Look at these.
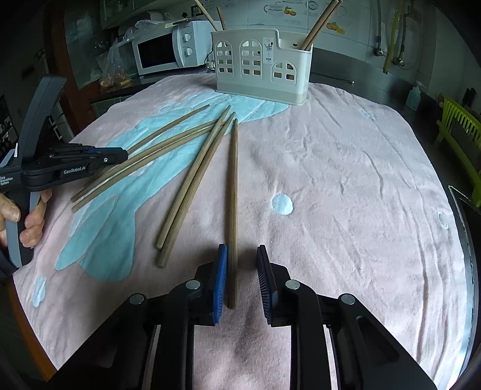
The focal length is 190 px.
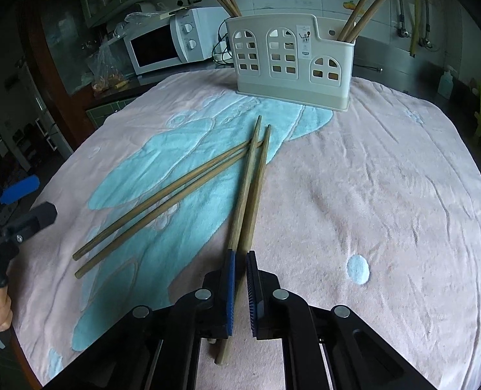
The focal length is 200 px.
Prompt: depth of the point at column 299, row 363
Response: About 3.9 centimetres.

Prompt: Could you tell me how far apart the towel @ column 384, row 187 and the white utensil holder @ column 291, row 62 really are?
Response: About 20.7 centimetres.

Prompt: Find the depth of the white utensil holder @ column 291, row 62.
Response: About 23.2 centimetres.

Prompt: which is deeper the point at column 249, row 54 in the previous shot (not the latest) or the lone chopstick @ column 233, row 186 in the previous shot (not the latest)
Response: The point at column 249, row 54 in the previous shot (not the latest).

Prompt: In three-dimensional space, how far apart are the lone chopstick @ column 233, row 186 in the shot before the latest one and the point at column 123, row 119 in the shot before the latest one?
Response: About 32.3 centimetres.

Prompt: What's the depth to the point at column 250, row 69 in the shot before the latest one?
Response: About 27.6 centimetres.

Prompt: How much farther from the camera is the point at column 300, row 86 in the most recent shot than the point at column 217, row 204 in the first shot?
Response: 9.7 centimetres.

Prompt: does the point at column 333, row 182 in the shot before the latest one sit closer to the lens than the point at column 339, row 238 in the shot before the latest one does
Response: No.

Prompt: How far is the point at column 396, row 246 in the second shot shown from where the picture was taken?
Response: About 11.7 centimetres.

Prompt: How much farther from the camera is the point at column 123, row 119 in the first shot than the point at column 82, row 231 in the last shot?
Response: 13.5 centimetres.

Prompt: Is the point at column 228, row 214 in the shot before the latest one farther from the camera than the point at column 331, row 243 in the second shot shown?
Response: Yes.

